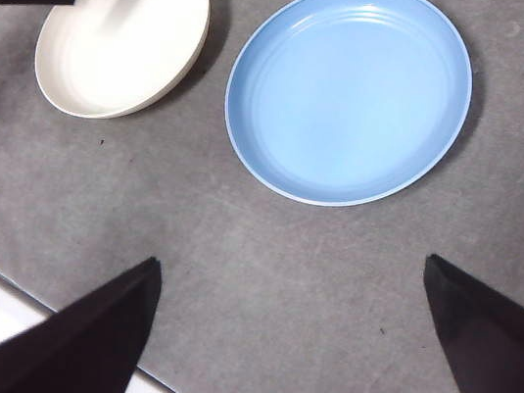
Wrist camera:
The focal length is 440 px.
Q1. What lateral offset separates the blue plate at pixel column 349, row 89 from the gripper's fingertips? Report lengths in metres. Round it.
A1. About 0.05 m to the right.

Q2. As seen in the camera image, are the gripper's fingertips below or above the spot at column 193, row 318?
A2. The gripper's fingertips appear above the spot at column 193, row 318 in the camera image.

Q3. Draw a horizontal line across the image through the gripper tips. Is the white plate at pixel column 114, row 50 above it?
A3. Yes.

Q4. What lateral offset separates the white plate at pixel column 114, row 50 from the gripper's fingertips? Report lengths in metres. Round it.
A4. About 0.19 m to the left.

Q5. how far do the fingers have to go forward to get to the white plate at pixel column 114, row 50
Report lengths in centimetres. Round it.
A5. 38 cm or so.

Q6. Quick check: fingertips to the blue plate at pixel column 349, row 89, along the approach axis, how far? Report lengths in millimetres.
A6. The blue plate at pixel column 349, row 89 is 272 mm ahead.

